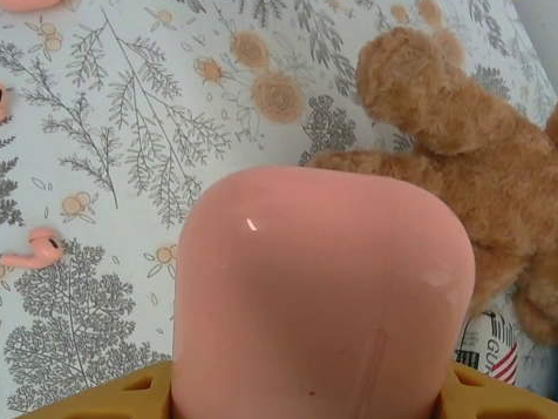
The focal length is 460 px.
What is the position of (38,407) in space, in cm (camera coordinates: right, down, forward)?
(-12.9, 10.6, 24.9)

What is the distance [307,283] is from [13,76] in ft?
0.946

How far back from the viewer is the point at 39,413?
7.2 cm

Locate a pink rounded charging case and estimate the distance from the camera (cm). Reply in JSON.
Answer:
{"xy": [320, 325], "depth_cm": 6.8}

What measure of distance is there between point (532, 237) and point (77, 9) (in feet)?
1.165

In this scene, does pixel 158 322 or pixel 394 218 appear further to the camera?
pixel 158 322

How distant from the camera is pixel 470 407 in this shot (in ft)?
0.229

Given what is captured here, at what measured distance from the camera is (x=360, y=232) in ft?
0.208

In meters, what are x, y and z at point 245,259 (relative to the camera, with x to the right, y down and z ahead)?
(-0.005, 0.007, 0.065)

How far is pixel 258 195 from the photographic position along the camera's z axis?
68 mm

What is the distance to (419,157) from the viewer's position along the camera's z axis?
1.047ft

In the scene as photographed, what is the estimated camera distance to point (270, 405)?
2.88 inches

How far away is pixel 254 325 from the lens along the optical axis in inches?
2.69

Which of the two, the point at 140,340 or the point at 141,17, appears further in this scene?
the point at 141,17

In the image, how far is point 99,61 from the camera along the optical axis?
1.006ft

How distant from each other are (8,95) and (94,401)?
0.865ft

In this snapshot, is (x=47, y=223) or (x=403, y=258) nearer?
(x=403, y=258)

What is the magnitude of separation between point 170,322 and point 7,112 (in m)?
0.158
